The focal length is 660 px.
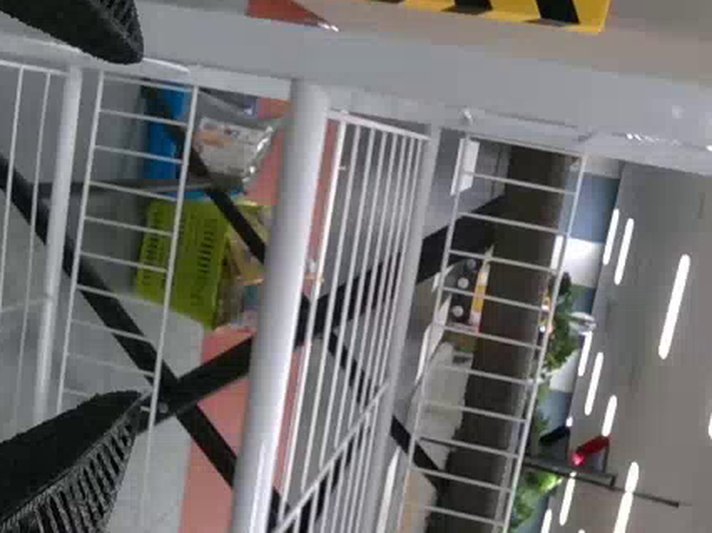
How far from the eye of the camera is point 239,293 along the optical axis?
1.265 metres

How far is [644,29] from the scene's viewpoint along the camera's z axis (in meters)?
1.284

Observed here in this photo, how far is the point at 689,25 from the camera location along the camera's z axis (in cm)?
124.9

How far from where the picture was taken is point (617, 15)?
1.283 m

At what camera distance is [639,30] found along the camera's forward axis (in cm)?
129.5

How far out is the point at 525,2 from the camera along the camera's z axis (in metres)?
1.329
